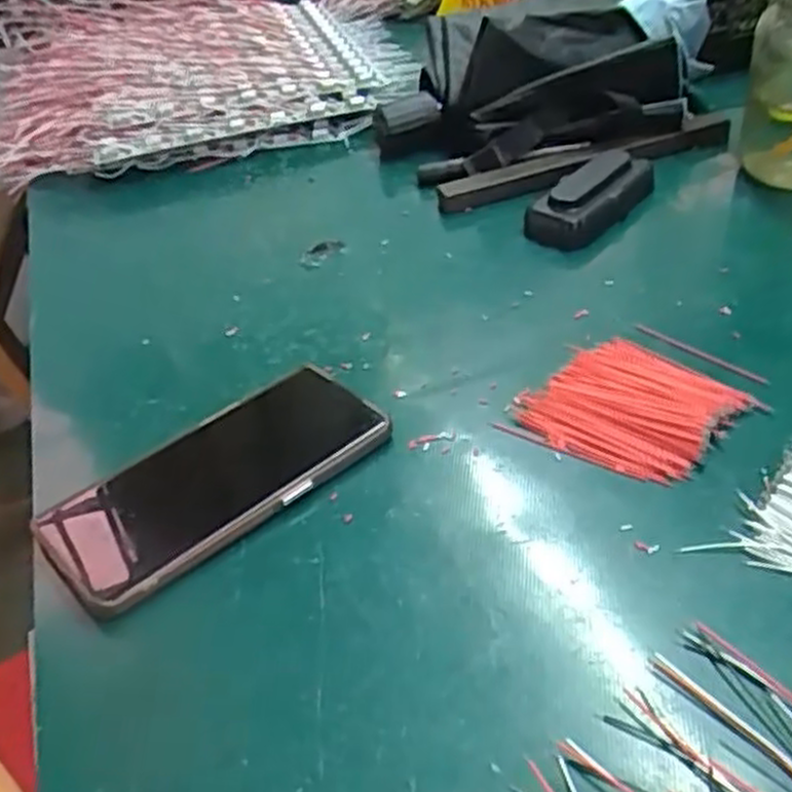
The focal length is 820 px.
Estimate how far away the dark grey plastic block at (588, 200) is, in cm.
57.2
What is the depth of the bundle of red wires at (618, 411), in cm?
41.5
